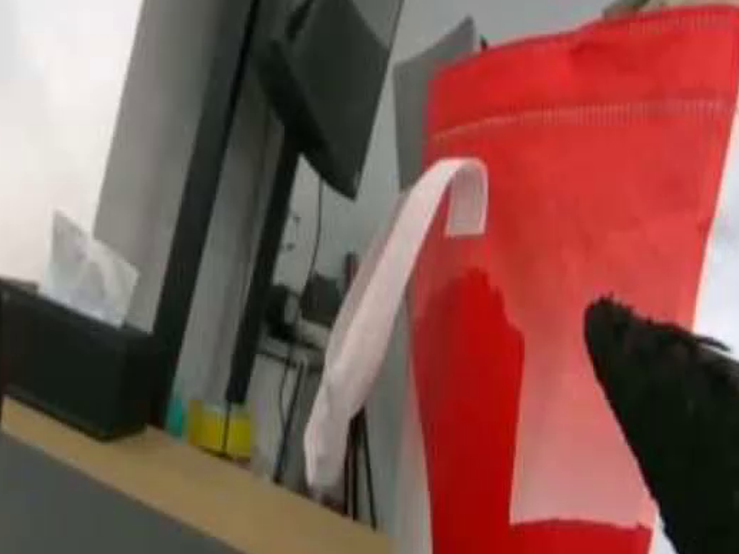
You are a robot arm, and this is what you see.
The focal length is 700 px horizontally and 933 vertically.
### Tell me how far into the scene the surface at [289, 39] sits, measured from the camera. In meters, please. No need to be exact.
0.90 meters

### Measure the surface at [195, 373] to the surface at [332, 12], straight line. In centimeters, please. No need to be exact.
56 centimeters

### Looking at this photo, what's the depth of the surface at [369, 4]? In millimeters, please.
1409 millimeters

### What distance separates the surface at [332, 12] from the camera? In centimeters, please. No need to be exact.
110 centimeters

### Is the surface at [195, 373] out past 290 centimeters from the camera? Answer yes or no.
no

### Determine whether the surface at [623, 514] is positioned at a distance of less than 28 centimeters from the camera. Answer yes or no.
yes

